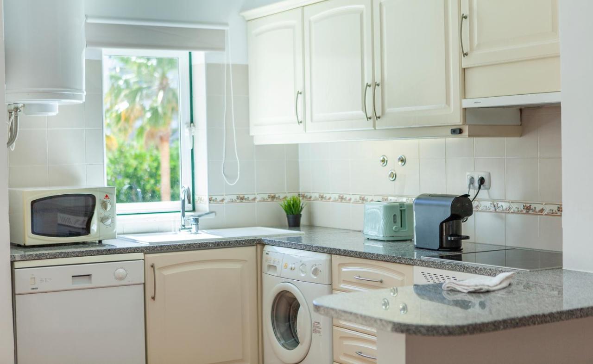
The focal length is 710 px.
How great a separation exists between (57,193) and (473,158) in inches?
78.8

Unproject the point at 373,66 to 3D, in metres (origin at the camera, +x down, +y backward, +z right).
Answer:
(-0.55, -3.39, 0.37)

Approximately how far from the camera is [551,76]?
2.60 metres

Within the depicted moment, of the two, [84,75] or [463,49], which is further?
[84,75]

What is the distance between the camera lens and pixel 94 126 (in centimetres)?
391

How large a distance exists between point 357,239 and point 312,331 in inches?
20.9

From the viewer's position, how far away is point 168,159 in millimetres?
4281

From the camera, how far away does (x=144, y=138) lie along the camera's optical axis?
4.20 metres

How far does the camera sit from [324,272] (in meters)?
3.32

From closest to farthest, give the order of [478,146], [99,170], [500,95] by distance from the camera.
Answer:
[500,95] → [478,146] → [99,170]

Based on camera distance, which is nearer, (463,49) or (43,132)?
(463,49)

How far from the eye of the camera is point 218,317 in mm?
3695

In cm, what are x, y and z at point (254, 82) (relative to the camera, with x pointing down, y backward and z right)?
(-59, -425, -25)

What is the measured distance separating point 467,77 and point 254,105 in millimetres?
1628

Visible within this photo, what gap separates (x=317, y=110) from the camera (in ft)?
12.4

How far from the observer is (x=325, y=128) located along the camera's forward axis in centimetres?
372

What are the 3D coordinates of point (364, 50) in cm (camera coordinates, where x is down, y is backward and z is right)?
(-63, -344, 33)

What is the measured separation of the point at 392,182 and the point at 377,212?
0.38m

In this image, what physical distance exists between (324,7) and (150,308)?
69.6 inches

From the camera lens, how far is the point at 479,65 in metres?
2.87

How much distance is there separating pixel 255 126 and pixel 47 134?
118 centimetres

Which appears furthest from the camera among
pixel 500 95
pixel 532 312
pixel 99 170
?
pixel 99 170

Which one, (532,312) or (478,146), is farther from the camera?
(478,146)
